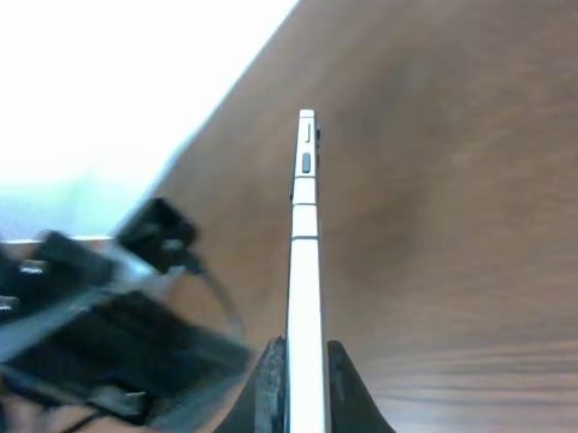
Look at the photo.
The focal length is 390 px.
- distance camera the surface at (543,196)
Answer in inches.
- 9 in
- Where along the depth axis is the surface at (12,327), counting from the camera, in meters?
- 0.19 m
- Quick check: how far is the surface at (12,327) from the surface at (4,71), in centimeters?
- 38 cm
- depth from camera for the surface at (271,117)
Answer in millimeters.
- 470 mm
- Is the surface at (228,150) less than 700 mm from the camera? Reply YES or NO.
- YES
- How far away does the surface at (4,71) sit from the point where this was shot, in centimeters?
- 45 cm
